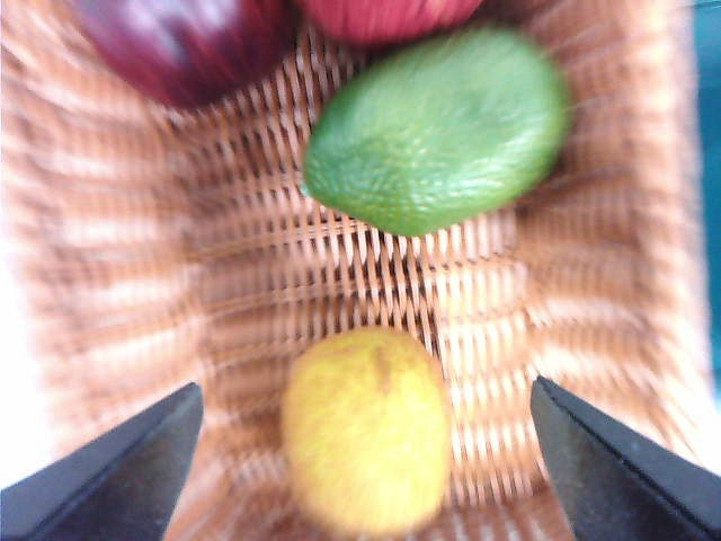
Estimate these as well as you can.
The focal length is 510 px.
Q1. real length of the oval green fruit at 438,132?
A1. 0.084 metres

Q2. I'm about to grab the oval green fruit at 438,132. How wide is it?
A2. 0.053 metres

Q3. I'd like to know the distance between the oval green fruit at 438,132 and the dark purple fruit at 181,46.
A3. 0.078 metres

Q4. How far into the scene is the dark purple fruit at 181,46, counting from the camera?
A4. 0.149 metres

